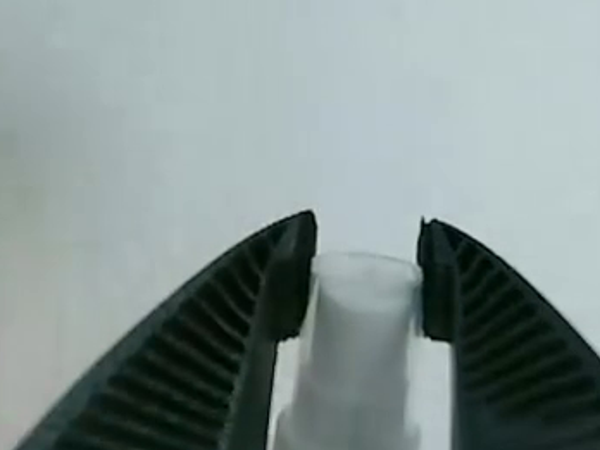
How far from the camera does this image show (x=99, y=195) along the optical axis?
29.6 cm

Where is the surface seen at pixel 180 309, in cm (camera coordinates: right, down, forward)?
(-1.6, 1.2, 11.2)

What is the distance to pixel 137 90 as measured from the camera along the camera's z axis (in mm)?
302

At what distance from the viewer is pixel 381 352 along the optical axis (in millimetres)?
133

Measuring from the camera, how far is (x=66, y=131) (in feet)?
0.980

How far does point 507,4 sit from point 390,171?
9.0 cm

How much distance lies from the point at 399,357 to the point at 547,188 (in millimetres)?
194

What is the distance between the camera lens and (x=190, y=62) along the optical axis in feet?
0.999

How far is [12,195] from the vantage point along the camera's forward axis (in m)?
0.295

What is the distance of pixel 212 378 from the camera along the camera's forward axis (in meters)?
0.103

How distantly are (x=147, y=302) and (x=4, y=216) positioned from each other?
59mm

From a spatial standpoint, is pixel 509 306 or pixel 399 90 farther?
pixel 399 90

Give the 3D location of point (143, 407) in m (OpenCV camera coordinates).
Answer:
(-0.018, 0.021, 0.096)

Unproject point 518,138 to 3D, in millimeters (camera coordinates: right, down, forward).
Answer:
(89, -35, 307)

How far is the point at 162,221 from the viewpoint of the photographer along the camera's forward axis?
0.971ft

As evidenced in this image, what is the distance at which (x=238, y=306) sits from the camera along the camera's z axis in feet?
0.384

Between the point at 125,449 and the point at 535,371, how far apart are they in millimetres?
51

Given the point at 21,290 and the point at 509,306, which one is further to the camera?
the point at 21,290

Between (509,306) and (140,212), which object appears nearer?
(509,306)

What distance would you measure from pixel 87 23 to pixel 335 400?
0.716ft
